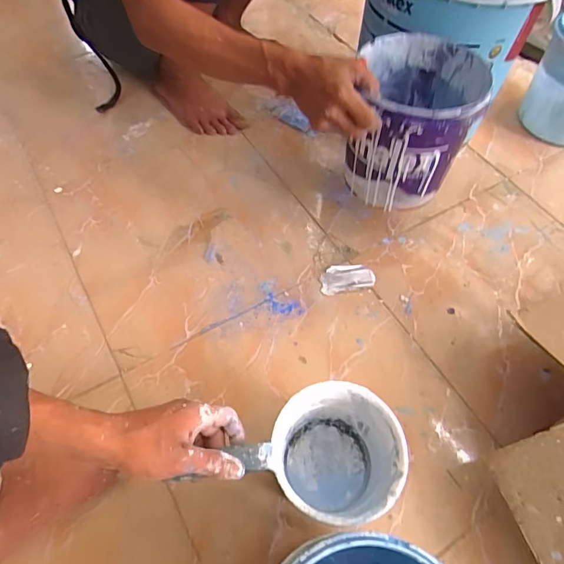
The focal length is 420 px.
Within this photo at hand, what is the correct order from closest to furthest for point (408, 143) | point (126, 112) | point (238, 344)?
point (408, 143)
point (238, 344)
point (126, 112)

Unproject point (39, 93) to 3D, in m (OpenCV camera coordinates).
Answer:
(-0.542, -0.421, 0.934)

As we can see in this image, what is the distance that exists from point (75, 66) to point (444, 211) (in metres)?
0.918

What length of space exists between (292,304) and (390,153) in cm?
26.8

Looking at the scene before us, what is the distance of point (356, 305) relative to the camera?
0.675 meters

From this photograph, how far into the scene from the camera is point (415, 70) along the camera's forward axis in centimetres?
63.6

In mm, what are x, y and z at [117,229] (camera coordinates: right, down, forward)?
(-291, -93, 739)

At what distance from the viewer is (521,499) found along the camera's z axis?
45.6cm

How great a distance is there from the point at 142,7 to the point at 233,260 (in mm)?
383

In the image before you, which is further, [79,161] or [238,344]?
[79,161]

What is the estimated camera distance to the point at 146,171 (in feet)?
2.730

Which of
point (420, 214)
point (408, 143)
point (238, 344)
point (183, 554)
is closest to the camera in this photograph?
point (183, 554)

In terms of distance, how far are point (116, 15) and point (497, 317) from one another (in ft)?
2.821

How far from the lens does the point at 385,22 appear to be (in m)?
0.670

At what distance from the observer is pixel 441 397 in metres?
0.597

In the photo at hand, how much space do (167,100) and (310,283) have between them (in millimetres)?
534

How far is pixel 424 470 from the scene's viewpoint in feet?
1.806

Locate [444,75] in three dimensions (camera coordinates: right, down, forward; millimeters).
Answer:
(242, -308, 624)

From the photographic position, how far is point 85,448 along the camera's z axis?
36.9 centimetres

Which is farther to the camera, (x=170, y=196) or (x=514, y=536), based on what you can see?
(x=170, y=196)

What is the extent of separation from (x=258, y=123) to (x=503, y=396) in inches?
27.56

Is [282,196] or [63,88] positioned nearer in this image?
[282,196]

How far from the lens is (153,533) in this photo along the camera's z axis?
0.497 metres
